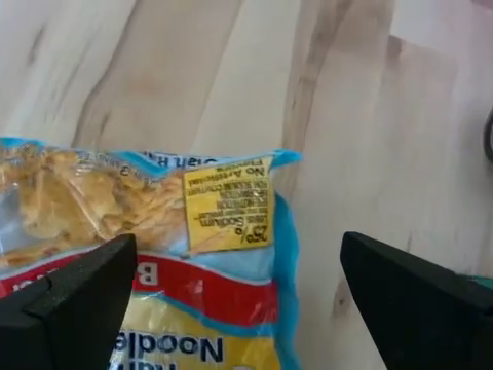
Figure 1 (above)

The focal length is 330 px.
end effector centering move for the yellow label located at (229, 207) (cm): left: 0.3, up: 0.9
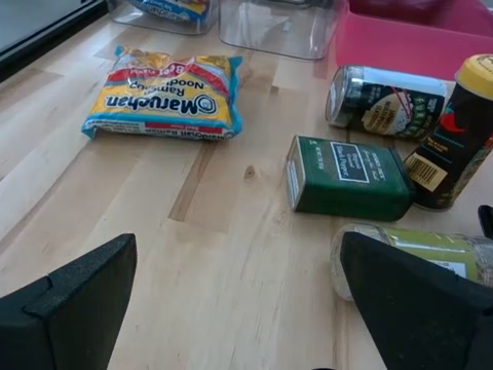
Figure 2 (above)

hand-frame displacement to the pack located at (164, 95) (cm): left: 5.0, up: 3.3, forward: 19.9
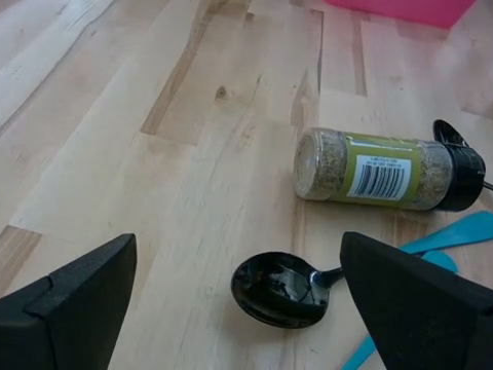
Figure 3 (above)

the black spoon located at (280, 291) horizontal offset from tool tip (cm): right: 2.3
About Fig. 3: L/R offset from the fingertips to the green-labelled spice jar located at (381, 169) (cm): right: 8.9
